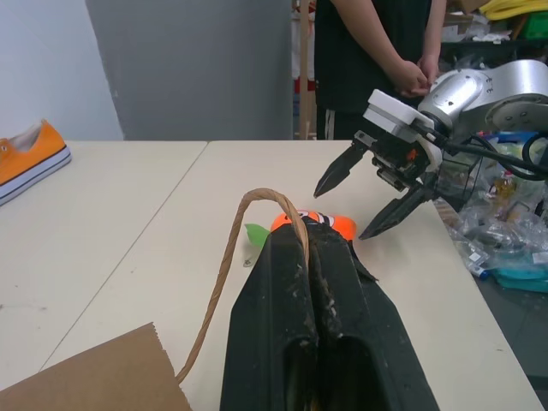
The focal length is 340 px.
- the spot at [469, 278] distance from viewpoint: 0.339 m
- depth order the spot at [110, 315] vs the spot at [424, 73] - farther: the spot at [424, 73]
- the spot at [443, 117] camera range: 0.319 m
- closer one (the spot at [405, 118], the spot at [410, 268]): the spot at [405, 118]
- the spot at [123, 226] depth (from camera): 0.446 m
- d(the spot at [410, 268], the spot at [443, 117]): 0.154 m
